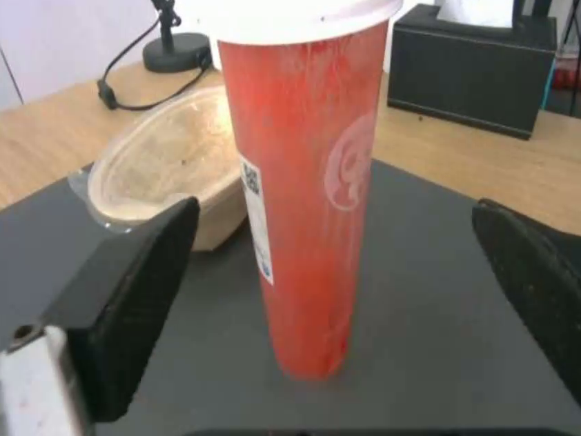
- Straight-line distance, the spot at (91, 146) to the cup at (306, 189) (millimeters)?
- Best guess: 448 millimeters.
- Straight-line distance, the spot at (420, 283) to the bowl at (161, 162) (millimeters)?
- Best guess: 268 millimeters.
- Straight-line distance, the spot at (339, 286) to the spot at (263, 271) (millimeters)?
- Best guess: 44 millimeters.
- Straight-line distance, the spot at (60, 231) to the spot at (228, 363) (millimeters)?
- Best guess: 234 millimeters.
